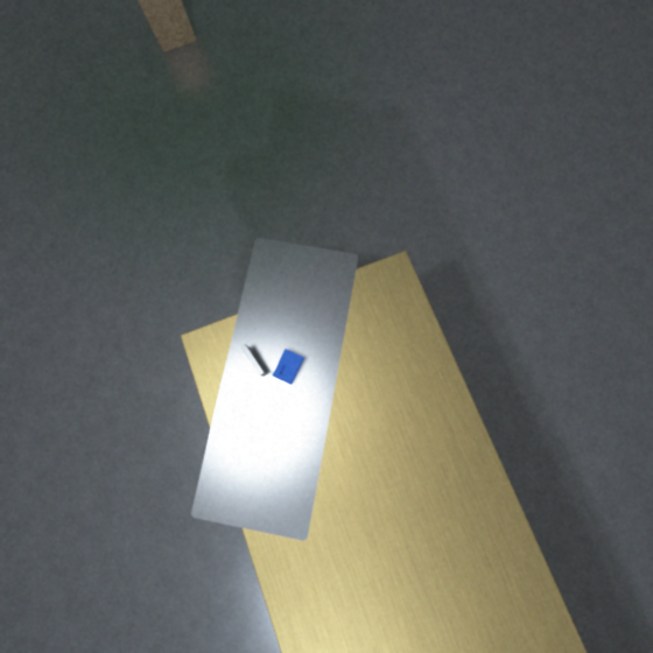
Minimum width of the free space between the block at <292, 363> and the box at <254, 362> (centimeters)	1.1
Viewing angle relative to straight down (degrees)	11
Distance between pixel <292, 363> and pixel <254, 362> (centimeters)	7.7
